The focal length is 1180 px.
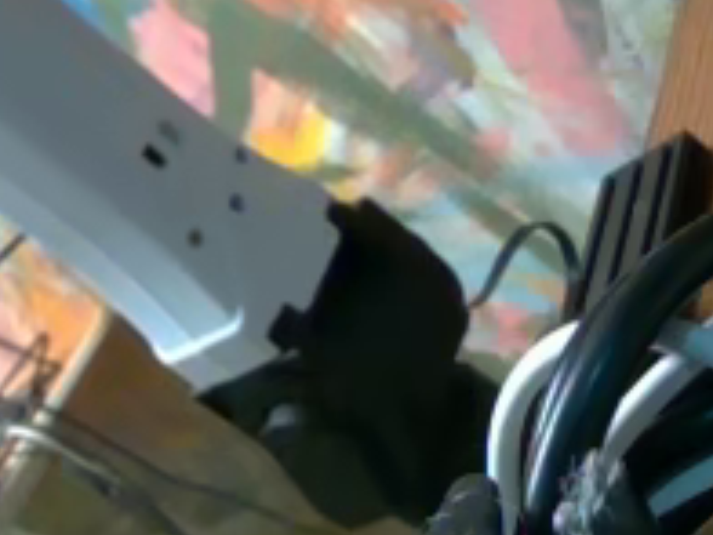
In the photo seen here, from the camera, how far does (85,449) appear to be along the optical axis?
1561 mm

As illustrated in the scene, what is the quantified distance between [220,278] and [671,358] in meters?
0.270

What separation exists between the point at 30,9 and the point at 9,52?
0.052 ft

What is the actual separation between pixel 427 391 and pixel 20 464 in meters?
1.232

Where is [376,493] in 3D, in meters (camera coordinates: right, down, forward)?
(0.008, 0.075, 0.408)

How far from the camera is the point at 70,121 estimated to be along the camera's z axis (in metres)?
0.349

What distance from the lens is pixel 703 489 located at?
11.0cm

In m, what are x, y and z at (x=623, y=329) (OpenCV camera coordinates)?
(0.024, 0.005, 0.104)

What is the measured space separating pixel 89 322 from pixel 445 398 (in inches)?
48.95

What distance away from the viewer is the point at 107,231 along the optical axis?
0.356 m

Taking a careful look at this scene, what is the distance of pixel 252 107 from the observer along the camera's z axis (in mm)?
1250

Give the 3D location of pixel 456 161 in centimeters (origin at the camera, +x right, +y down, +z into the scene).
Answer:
(10.5, -10.9, 119.9)

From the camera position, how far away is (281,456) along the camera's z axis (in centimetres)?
40.0

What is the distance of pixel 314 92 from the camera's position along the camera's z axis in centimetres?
119.8

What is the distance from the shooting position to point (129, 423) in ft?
5.180

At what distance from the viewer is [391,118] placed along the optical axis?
1.186 m
